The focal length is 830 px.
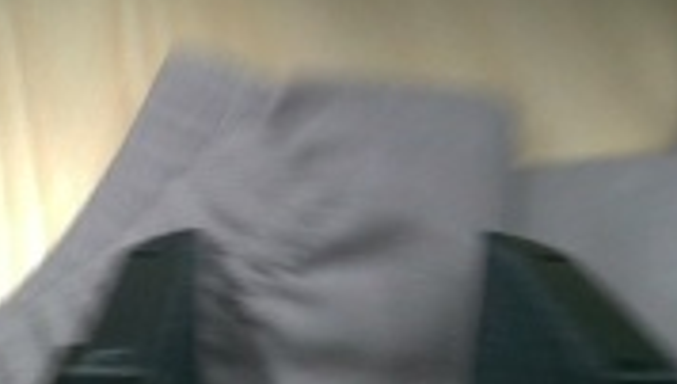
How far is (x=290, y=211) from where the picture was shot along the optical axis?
4.68 inches

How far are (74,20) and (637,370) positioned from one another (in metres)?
0.123

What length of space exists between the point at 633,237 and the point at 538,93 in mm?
38

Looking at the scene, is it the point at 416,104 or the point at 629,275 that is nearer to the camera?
the point at 629,275

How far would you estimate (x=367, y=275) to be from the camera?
11.0 centimetres

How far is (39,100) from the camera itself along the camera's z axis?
0.145 m

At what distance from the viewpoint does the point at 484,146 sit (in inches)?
5.22

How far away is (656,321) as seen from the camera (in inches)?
4.29

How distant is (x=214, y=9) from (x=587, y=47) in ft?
0.225

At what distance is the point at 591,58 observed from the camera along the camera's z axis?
0.503ft

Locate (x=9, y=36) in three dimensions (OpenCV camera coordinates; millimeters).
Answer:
(-62, -30, 153)

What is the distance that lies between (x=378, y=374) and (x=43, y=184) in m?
0.069

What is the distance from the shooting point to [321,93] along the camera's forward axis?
145 millimetres

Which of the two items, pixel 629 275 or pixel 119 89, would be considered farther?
pixel 119 89

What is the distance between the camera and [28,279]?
12.6 centimetres

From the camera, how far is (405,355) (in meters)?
0.103

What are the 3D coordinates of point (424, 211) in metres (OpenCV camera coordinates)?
(0.012, 0.003, 0.117)

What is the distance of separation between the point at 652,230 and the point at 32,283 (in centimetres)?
9.4

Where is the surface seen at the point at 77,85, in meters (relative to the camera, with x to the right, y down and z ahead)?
(-0.047, -0.019, 0.147)
